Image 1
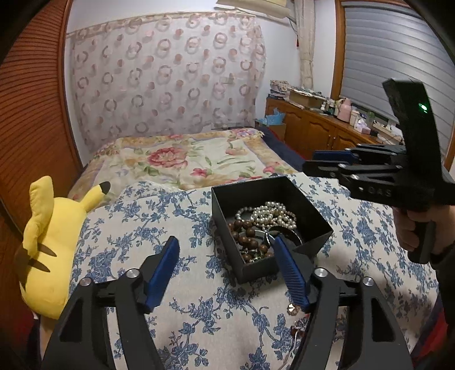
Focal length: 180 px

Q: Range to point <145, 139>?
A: 4.0 feet
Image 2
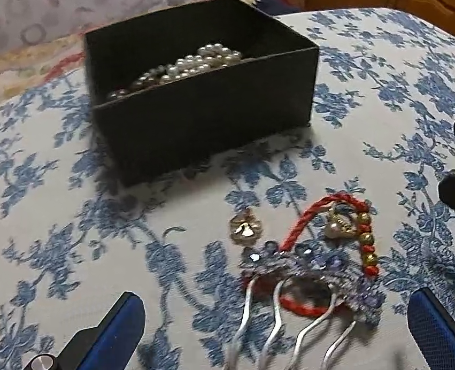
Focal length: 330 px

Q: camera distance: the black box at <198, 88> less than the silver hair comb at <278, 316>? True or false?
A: false
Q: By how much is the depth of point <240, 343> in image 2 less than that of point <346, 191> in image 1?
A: 0.8 feet
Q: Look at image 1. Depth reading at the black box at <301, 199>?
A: 0.8 feet
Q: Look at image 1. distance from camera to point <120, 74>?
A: 4.2 feet
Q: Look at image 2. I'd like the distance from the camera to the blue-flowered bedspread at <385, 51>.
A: 1.0 feet
